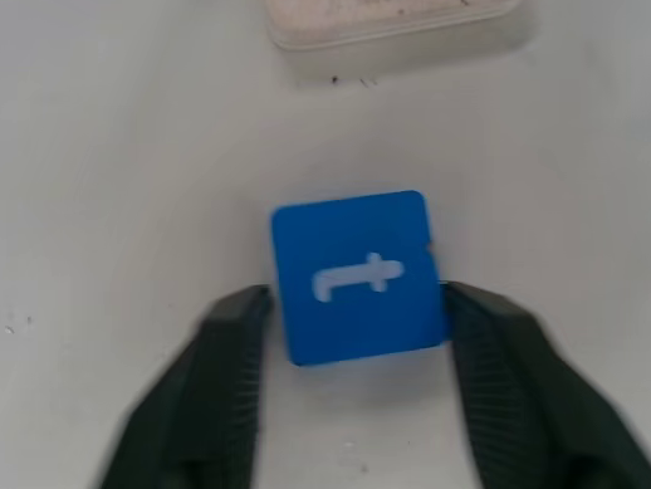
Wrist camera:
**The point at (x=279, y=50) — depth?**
about 0.112 meters

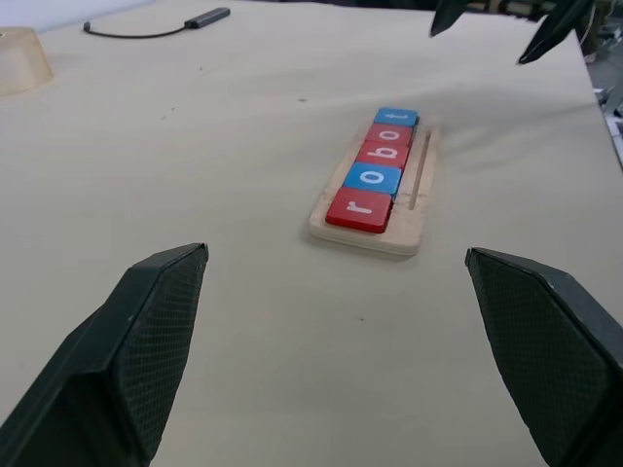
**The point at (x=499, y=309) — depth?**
about 0.087 meters

